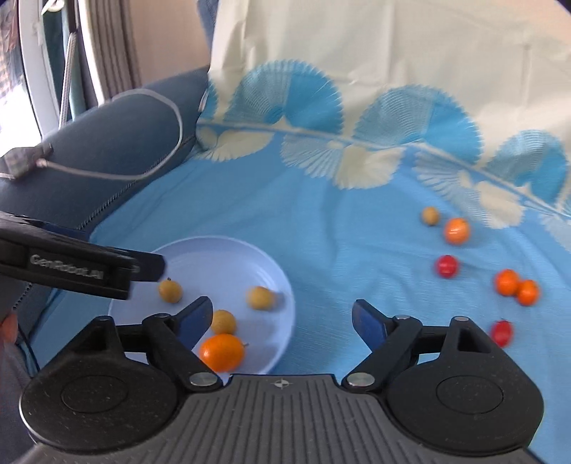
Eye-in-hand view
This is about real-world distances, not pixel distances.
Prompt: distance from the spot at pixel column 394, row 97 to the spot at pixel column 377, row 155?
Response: 12.9 cm

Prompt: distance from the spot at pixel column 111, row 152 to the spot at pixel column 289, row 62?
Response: 38.7 cm

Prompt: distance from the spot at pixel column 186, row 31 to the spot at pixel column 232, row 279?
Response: 83.5 cm

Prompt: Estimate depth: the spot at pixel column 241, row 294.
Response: 27.8 cm

